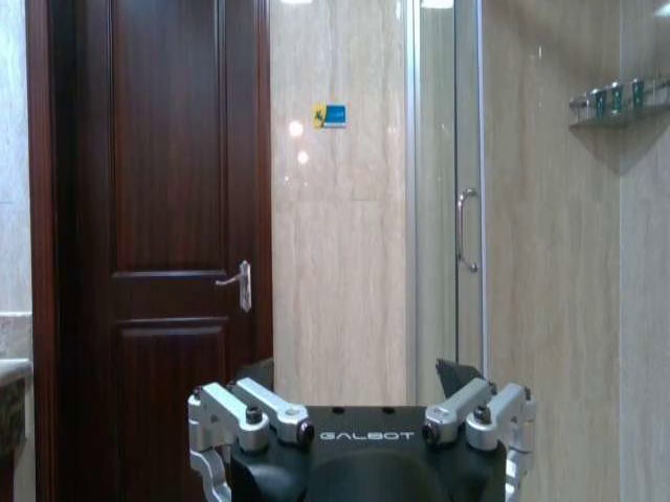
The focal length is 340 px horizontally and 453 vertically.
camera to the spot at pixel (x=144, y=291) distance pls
The camera is 130cm from the spot at pixel (x=144, y=291).
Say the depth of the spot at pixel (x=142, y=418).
Estimated at 130cm.
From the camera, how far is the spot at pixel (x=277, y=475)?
About 11cm.
